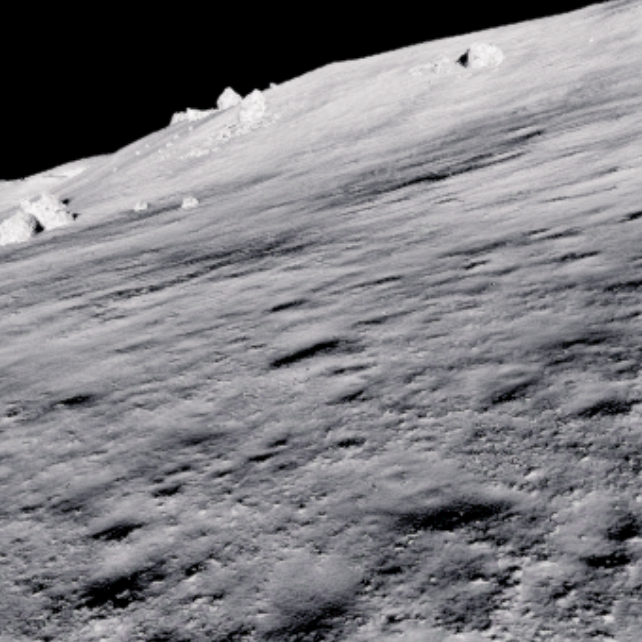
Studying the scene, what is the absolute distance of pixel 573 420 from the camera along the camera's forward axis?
738 centimetres

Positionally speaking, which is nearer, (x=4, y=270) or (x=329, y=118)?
(x=4, y=270)

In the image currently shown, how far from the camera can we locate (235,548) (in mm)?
6598

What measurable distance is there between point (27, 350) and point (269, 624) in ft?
42.5

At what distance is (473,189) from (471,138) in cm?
1369

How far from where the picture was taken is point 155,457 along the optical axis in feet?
28.9

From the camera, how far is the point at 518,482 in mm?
6589

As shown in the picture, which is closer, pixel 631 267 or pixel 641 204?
pixel 631 267

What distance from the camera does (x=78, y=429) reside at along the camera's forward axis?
1039 centimetres

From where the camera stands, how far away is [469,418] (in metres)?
7.91

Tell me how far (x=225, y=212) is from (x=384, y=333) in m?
22.6

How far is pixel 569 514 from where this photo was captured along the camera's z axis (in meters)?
6.02

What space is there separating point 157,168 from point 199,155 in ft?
17.2

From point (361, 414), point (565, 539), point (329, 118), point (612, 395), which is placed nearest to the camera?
point (565, 539)

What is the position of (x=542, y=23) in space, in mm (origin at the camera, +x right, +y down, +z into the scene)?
(24266, -32938, 64835)

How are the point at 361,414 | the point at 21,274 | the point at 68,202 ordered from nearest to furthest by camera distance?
the point at 361,414 → the point at 21,274 → the point at 68,202

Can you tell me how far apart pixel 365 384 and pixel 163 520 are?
3.55 metres

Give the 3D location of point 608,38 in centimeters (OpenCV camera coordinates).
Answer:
(2489, -2479, 5205)

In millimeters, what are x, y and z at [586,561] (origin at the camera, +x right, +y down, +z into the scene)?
(2087, 1863, 5488)

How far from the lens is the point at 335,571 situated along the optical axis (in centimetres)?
600

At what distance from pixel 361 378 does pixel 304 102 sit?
57.4 m

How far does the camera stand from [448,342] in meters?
10.2
